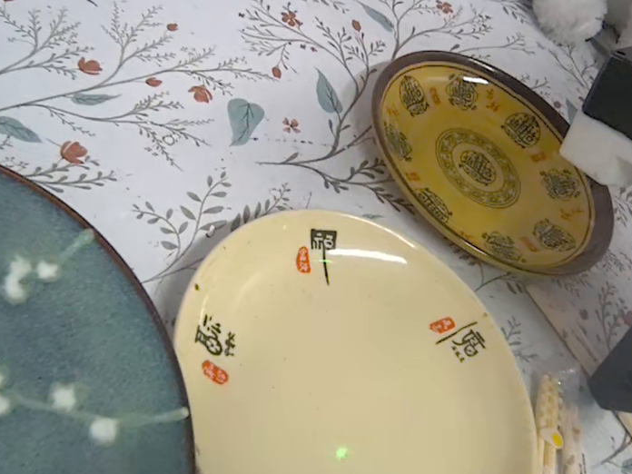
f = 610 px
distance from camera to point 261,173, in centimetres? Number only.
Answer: 29.1
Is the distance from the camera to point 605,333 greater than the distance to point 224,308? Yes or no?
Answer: yes
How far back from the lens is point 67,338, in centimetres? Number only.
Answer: 19.5
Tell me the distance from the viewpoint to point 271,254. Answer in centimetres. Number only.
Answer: 24.9
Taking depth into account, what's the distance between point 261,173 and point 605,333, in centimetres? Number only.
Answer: 18.9
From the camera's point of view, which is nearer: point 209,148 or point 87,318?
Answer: point 87,318
